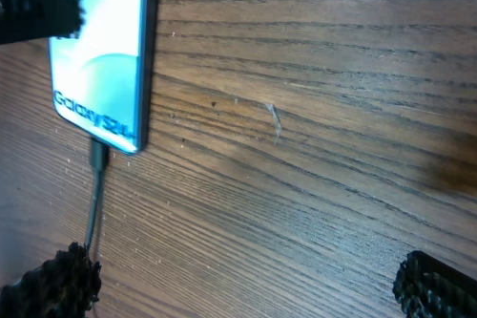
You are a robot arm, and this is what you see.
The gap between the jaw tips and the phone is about 13.6 centimeters.
